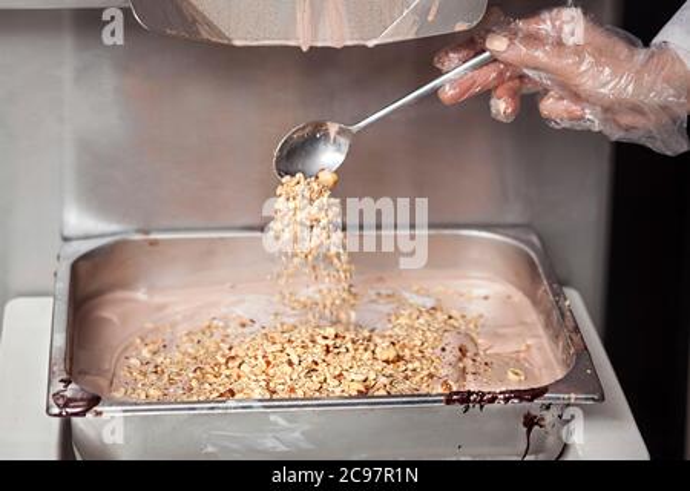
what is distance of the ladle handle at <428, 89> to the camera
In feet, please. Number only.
3.9
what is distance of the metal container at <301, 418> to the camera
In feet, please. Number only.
3.7
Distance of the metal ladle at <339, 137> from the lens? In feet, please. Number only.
4.1
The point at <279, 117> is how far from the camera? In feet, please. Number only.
4.4
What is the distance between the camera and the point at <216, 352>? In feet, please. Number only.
4.2
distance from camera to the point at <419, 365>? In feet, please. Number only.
4.1
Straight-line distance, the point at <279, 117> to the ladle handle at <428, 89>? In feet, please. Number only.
0.6
